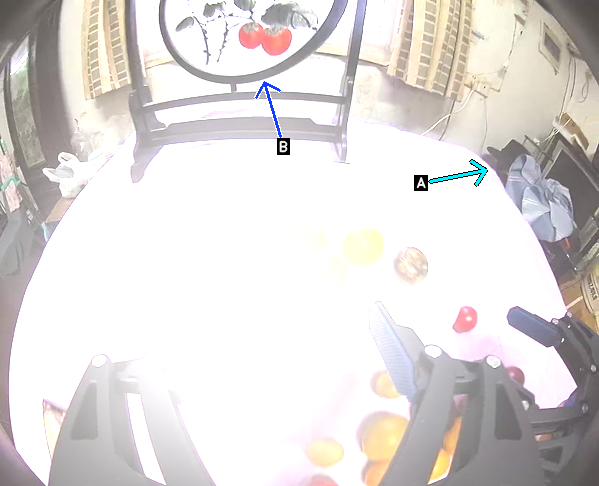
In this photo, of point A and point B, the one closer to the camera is point A.
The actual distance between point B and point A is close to 839 millimeters.
